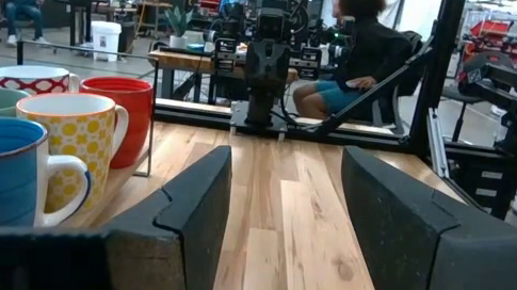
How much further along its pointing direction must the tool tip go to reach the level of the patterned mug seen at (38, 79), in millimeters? about 300 mm
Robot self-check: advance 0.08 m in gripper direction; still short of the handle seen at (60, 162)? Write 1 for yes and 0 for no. 1
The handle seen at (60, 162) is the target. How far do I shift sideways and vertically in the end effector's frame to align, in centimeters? 16.9 cm to the left, then 8.2 cm down
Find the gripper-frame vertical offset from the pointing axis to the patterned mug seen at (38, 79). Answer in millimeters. 59 mm down
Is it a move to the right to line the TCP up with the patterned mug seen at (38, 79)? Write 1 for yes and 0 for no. 0
